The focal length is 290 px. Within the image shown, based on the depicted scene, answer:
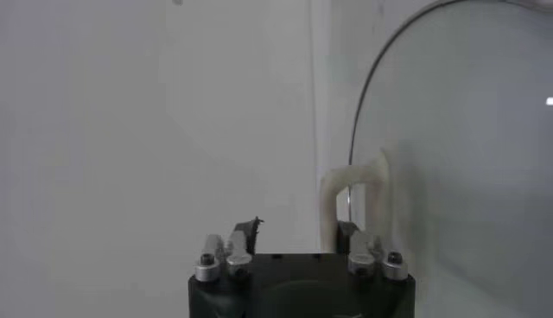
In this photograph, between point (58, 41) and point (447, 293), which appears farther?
point (58, 41)

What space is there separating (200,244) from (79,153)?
27.8 centimetres

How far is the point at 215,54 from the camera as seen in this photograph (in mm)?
541

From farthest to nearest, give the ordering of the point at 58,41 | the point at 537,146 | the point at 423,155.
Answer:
the point at 58,41 > the point at 423,155 > the point at 537,146

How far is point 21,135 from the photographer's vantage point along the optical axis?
500 mm

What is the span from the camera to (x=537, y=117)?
0.399 ft

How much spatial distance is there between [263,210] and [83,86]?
404 millimetres

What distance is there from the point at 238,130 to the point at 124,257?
0.319m

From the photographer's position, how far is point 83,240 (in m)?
0.520

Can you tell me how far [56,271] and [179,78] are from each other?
42.0 cm

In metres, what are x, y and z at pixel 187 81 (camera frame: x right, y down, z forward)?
(-0.170, -0.148, 0.536)

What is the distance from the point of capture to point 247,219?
1.841 feet

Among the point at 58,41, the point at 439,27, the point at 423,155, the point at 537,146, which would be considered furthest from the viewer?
the point at 58,41

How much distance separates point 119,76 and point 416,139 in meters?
0.518

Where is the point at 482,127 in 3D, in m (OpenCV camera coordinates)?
(0.109, -0.017, 0.150)

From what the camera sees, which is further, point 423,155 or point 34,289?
point 34,289

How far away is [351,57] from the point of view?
338 mm

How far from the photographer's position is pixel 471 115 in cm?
15.7

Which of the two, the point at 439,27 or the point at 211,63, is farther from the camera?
the point at 211,63

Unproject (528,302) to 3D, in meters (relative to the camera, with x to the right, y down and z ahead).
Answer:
(0.116, 0.065, 0.130)

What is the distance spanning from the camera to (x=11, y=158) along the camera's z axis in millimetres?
500

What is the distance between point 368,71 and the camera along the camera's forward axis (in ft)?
0.959

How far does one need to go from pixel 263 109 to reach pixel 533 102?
464mm
